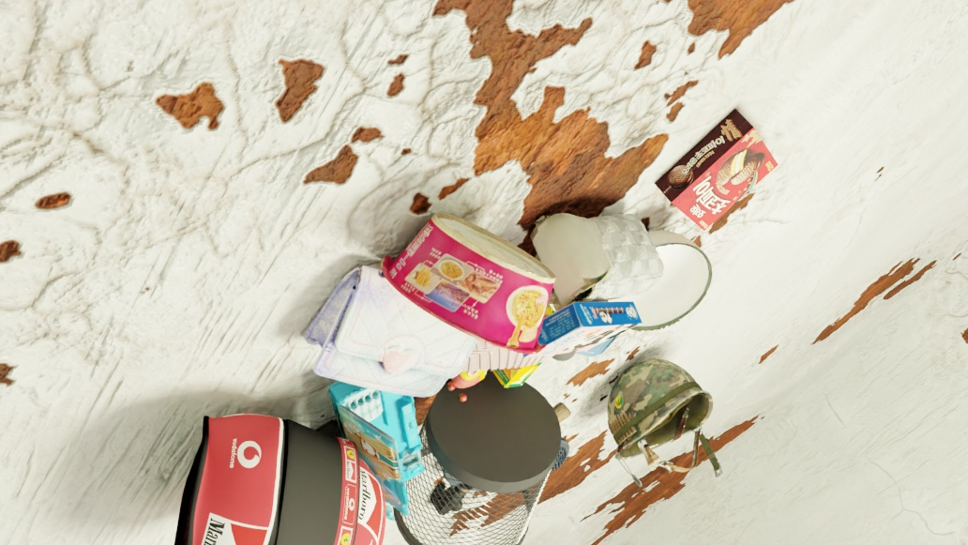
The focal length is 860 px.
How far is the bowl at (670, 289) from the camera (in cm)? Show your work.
Opposite edges: (659, 231), (659, 329)
Actual size ≈ 13.6 cm
Apparent size = 329 - 231 = 98 px
Depth = focal length × actual size / apparent size = 860 × 13.6 / 98 = 119.3 cm
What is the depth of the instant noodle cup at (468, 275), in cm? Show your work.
Opposite edges: (382, 261), (537, 338)
Actual size ≈ 17.4 cm
Apparent size = √((537 - 382)² + (338 - 261)²) = 173 px
Depth = focal length × actual size / apparent size = 860 × 17.4 / 173 = 86.5 cm
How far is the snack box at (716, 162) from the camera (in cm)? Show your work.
Opposite edges: (677, 208), (758, 133)
Actual size ≈ 14.6 cm
Apparent size = √((758 - 677)² + (208 - 133)²) = 110 px
Depth = focal length × actual size / apparent size = 860 × 14.6 / 110 = 114.1 cm
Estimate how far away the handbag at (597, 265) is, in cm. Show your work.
Opposite edges: (535, 255), (659, 256)
Actual size ≈ 15.2 cm
Apparent size = √((659 - 535)² + (256 - 255)²) = 124 px
Depth = focal length × actual size / apparent size = 860 × 15.2 / 124 = 105.4 cm
